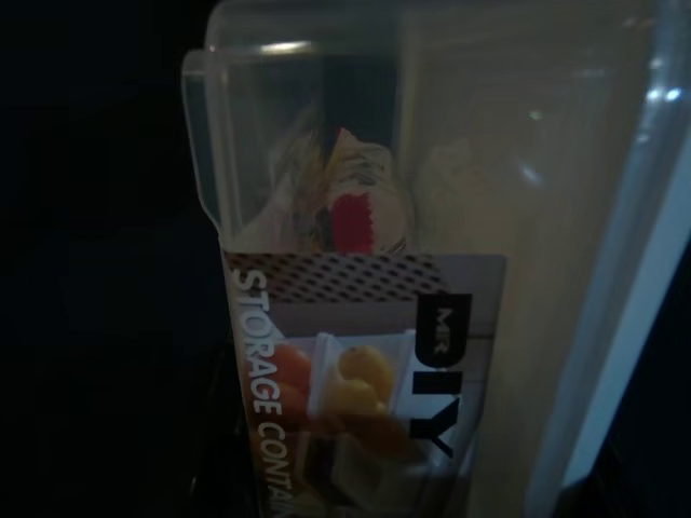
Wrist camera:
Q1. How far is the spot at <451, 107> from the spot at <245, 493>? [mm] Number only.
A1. 83

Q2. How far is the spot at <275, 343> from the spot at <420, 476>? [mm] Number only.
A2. 31

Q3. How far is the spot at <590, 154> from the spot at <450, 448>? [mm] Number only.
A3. 67

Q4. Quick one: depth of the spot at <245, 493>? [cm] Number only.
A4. 6.3

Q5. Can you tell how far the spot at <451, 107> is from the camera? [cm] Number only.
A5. 9.5

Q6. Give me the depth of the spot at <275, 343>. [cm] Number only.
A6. 6.4

